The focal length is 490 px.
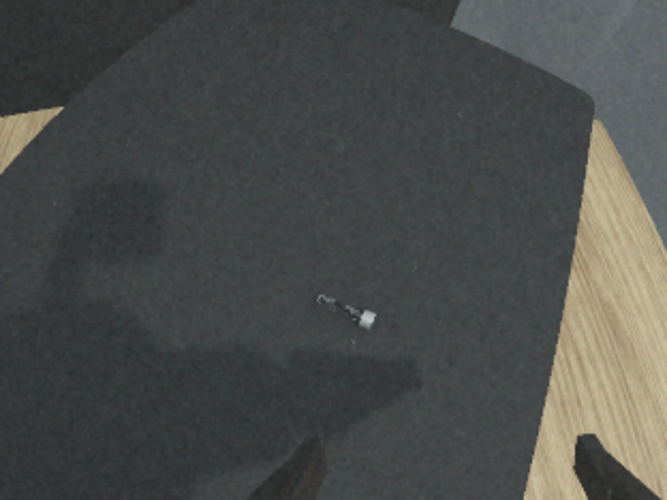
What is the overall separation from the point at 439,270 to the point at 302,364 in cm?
8.0

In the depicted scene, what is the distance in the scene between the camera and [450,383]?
0.639 feet

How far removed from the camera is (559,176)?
0.902 feet

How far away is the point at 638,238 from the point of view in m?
0.26

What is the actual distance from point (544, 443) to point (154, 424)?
164 millimetres

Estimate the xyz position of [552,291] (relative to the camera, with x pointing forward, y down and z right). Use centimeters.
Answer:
(22.7, 2.0, 11.0)

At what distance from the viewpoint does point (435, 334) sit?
207mm

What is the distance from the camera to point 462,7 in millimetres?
1858

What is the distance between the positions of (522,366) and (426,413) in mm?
52

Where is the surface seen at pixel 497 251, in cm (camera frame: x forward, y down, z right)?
(23.6, 0.0, 8.2)

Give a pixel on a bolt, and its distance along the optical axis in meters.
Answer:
(347, 310), 0.203 meters

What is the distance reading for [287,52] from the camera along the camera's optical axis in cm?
30.5

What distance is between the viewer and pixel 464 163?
268 millimetres

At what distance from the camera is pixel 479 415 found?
0.19 meters
